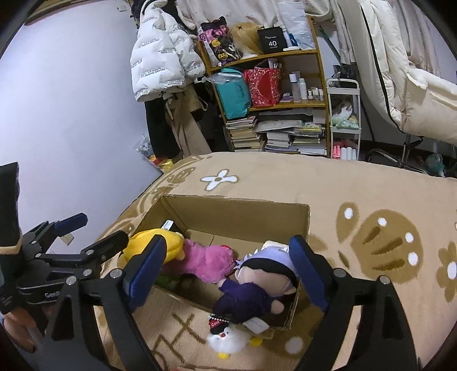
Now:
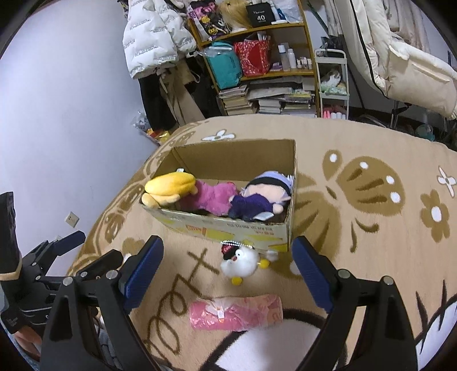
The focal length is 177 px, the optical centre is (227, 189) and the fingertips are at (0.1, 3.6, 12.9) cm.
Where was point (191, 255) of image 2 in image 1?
[176, 318]
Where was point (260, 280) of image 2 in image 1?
[250, 356]
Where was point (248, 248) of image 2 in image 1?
[239, 326]
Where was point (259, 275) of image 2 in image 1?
[249, 352]
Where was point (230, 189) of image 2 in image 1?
[224, 255]
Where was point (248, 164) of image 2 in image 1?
[249, 225]
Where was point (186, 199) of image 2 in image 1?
[171, 264]
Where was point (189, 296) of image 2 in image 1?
[171, 360]
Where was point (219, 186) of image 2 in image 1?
[212, 250]
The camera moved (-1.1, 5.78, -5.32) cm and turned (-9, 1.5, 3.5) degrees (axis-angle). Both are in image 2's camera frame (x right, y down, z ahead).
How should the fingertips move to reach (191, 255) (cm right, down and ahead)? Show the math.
In image 1: (176, 318)
Lens distortion: too large to triangulate
Estimated depth: about 30.5 cm
Right of the camera: about -6.7 cm
Down from the camera: about 12.2 cm
Offset = (right, down, depth) - fingertips = (-6.7, 12.2, 30.5) - (0.1, 3.6, 12.9) = (-6.8, 8.6, 17.6) cm
Between the fingers? no
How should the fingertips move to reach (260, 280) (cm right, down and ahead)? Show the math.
In image 1: (250, 356)
Lens distortion: too large to triangulate
Estimated depth: about 24.2 cm
Right of the camera: about 5.1 cm
Down from the camera: about 14.0 cm
Offset = (right, down, depth) - fingertips = (5.1, 14.0, 24.2) - (0.1, 3.6, 12.9) = (5.0, 10.4, 11.3) cm
Between the fingers? no
